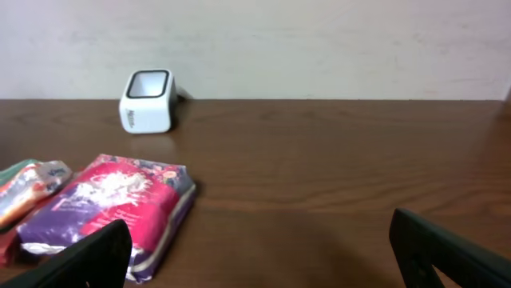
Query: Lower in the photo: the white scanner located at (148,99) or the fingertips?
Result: the fingertips
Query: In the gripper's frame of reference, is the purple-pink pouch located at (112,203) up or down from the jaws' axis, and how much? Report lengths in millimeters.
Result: 84 millimeters down
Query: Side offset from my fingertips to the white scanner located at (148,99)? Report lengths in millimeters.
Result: 187 millimeters to the left
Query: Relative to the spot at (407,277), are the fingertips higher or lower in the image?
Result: higher
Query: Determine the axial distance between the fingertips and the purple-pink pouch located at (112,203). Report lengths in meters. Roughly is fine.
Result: 0.13 meters
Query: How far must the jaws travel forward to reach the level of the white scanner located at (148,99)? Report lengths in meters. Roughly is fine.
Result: 0.37 meters
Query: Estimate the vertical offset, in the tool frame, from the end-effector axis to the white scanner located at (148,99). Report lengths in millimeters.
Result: 48 millimeters down
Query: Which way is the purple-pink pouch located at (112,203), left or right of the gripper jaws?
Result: left
